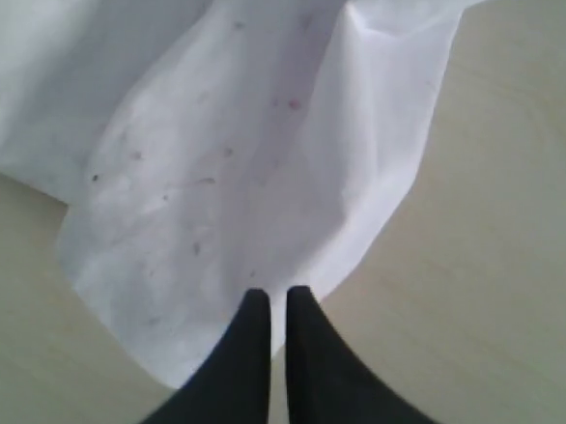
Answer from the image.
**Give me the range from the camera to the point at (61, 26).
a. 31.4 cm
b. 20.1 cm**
b.

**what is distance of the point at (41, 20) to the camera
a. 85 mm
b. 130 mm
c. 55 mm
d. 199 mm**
d.

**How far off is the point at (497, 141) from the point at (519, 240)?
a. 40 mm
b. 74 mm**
a.

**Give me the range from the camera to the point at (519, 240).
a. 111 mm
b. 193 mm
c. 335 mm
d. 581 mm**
b.

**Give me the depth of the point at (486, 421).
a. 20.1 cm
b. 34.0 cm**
a.

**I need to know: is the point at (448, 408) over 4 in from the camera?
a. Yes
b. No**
a.

